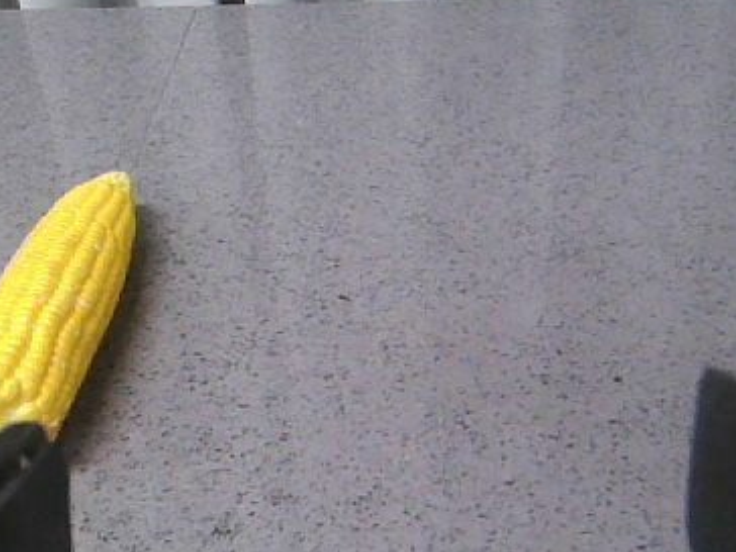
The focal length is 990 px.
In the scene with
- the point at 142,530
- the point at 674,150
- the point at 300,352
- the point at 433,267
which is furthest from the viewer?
the point at 674,150

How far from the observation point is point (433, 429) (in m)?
0.392

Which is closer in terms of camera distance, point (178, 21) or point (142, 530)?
point (142, 530)

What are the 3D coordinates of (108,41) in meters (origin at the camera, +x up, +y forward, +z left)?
(0.166, 0.696, 0.184)

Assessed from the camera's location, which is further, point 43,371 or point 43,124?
point 43,124

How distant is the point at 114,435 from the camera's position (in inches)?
15.50

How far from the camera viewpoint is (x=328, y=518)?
36.0 cm

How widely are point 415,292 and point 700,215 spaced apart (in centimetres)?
15.7

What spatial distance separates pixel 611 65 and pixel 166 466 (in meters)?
0.406

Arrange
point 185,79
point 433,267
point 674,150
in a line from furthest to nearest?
point 185,79 → point 674,150 → point 433,267

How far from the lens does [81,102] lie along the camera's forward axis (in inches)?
24.48

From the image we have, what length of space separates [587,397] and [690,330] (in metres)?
0.064

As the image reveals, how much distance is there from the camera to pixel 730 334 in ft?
1.412

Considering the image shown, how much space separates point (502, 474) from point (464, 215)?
17.1 centimetres

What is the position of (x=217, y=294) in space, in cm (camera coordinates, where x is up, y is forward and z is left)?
(-0.8, 46.3, 7.0)

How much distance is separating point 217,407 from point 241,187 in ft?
0.550

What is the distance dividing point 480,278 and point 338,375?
9.1 cm

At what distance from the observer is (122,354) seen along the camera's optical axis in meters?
0.431

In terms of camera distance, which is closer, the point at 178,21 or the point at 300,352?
the point at 300,352

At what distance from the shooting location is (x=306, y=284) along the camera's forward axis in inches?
18.42

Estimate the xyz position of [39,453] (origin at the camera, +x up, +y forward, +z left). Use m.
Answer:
(-0.019, 0.106, 0.034)

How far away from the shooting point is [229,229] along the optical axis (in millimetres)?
505

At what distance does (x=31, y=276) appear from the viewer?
0.396 metres
